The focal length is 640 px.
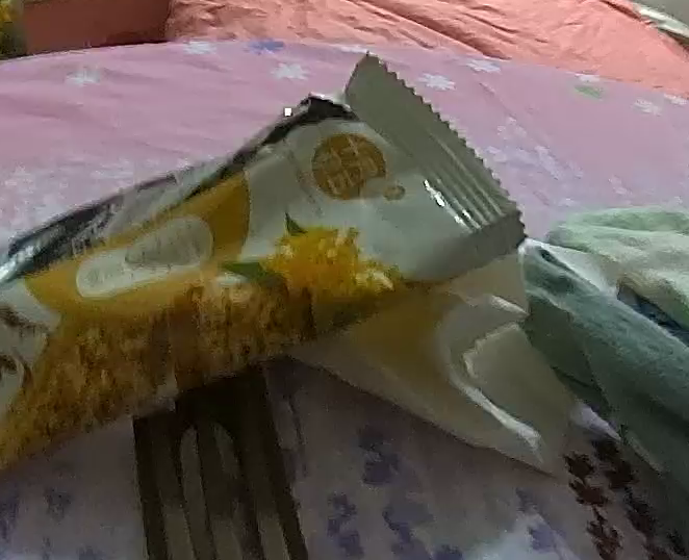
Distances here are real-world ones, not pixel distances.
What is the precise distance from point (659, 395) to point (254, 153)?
0.343ft

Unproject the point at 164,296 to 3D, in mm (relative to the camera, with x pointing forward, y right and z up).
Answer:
(125, -36, -2)

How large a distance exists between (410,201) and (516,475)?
7.0cm

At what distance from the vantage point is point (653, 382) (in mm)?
133

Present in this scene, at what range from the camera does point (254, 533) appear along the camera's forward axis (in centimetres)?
11.8

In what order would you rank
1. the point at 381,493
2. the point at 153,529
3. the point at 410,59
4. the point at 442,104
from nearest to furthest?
the point at 153,529 < the point at 381,493 < the point at 442,104 < the point at 410,59

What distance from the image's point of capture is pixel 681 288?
165 mm

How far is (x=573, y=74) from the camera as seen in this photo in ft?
1.31

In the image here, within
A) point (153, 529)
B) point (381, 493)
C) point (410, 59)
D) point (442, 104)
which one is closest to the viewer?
point (153, 529)

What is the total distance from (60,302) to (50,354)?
0.01 metres

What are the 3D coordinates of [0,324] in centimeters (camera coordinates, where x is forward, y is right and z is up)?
(12.3, -7.3, -0.6)

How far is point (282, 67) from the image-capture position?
0.33 m

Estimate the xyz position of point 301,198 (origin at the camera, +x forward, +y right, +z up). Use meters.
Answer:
(0.136, -0.009, 0.018)

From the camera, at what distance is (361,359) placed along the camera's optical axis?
0.14 metres

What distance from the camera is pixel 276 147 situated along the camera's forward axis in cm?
13.9

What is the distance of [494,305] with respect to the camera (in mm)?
139

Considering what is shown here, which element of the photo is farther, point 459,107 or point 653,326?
point 459,107

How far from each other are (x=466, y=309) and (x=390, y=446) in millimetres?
39

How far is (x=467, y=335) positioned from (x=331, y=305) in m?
0.03

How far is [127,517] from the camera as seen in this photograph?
0.12 m

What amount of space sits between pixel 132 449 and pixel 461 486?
7.7cm

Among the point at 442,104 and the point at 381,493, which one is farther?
the point at 442,104

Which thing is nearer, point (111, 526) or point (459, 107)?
point (111, 526)
